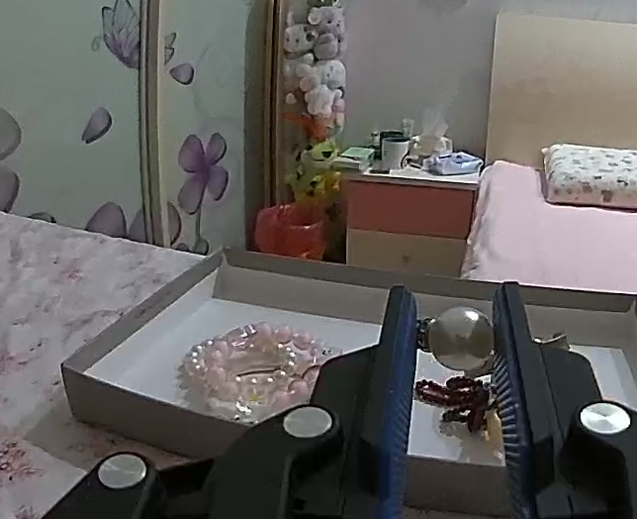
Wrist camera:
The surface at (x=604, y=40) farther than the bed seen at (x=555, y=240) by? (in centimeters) The extra depth of the surface at (x=604, y=40) over the bed seen at (x=555, y=240) is 45.1 cm.
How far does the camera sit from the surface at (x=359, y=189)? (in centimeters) In camera coordinates, the surface at (x=359, y=189) has a depth of 210.8 cm.
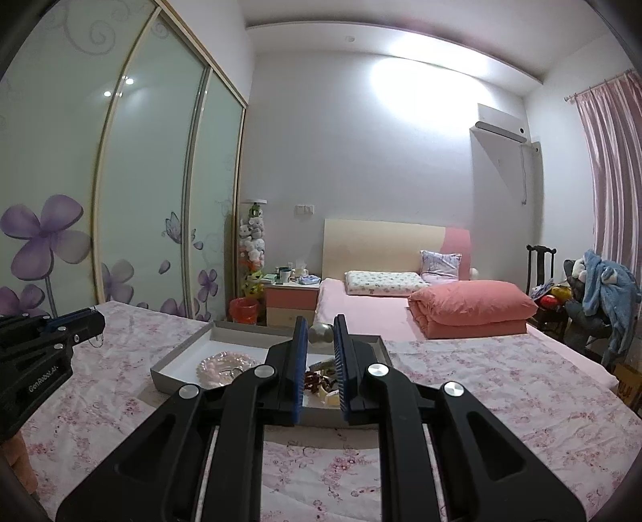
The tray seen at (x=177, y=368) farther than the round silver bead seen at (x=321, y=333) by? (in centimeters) The extra depth of the tray seen at (x=177, y=368) over the round silver bead seen at (x=321, y=333) is 19.1 cm.
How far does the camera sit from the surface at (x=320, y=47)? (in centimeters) In camera coordinates, the surface at (x=320, y=47) has a depth of 207.3 cm.
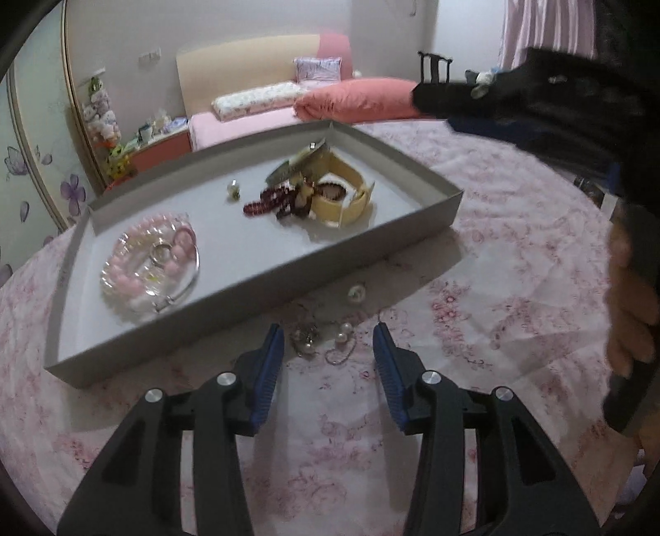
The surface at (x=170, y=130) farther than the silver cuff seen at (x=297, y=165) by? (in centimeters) The extra depth of the surface at (x=170, y=130) over the silver cuff seen at (x=297, y=165) is 112.7 cm.
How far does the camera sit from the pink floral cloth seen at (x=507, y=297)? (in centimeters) In camera coordinates, the pink floral cloth seen at (x=507, y=297) has a depth of 14.9 cm.
